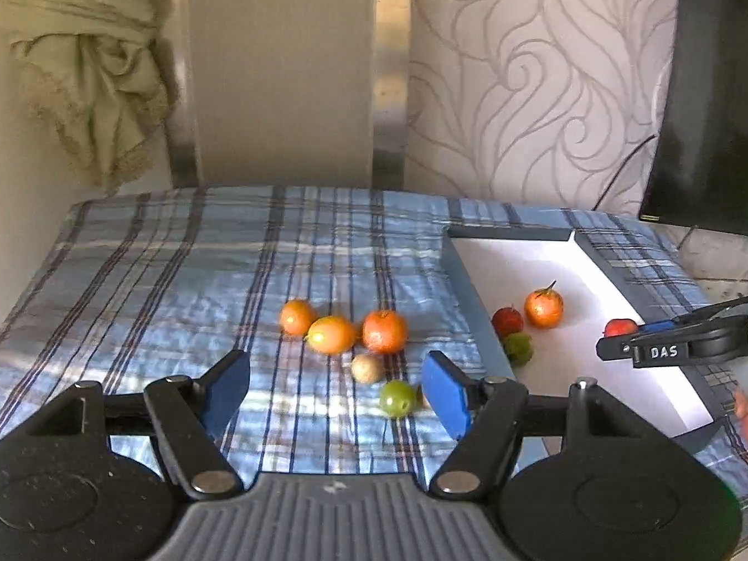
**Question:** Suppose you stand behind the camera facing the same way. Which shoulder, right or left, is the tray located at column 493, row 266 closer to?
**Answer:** right

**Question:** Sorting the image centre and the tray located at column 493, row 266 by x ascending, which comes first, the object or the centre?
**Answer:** the centre

